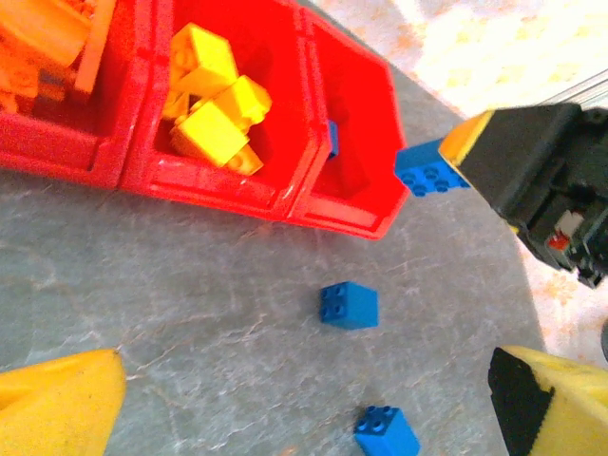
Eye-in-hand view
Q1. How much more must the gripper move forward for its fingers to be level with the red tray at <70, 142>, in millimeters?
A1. 123 millimeters.

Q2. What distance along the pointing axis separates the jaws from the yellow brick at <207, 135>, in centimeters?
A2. 18.4 centimeters.

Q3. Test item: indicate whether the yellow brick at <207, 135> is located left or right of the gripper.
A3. Left.

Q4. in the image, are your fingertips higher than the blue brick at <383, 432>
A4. Yes.

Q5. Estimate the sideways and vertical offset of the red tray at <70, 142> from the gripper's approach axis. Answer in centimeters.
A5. Left 12.3 centimeters, up 2.8 centimeters.

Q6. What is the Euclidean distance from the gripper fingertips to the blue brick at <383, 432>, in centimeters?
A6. 23.8 centimeters.

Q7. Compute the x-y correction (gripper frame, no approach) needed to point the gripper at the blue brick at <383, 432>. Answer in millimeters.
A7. Right 62 millimeters, down 195 millimeters.

